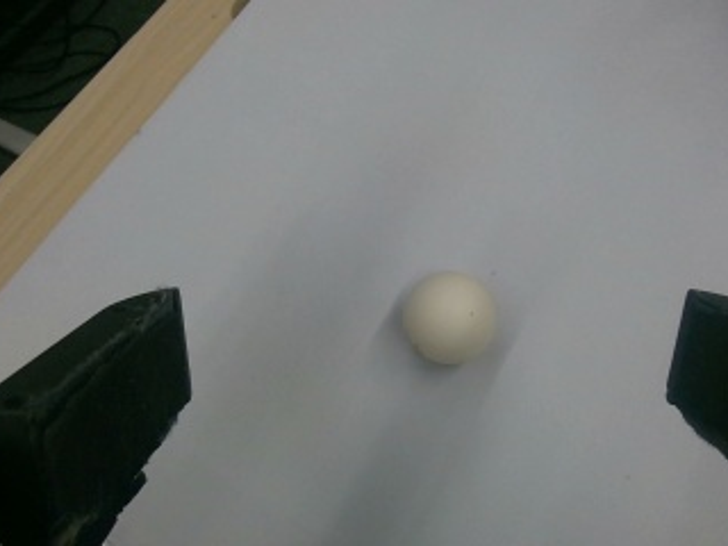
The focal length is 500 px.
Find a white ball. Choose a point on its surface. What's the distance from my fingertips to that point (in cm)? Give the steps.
Where the fingertips would meet: at (426, 306), depth: about 11.4 cm
White ball: at (449, 305), depth: about 20.3 cm
Forward = object depth - fingertip depth = 20.3 - 11.4 = 8.9 cm
Right of the fingertips: about 1.7 cm
Down from the fingertips: about 0.6 cm
Total distance = sqrt(forward^2 + right^2 + down^2) = sqrt(8.9^2 + 1.7^2 + 0.6^2) = 9.1 cm
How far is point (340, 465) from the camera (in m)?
0.221
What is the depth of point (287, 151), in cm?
29.8
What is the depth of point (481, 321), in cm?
20.5
